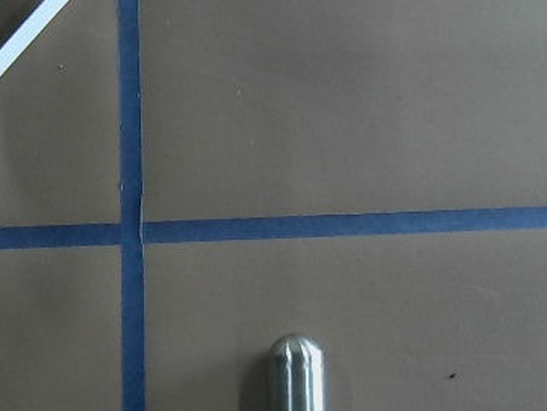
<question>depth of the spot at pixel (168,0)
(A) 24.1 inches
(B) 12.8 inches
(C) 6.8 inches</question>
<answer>B</answer>
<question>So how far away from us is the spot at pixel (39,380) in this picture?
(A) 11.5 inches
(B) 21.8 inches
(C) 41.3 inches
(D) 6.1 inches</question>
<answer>A</answer>
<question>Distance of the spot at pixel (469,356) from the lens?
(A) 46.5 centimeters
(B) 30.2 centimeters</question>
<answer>B</answer>
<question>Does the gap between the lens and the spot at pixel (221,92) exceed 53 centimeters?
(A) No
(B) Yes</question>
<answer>A</answer>
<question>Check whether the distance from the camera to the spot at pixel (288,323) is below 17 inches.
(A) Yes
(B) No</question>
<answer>A</answer>
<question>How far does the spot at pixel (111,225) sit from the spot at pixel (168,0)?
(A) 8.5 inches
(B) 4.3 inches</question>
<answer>B</answer>
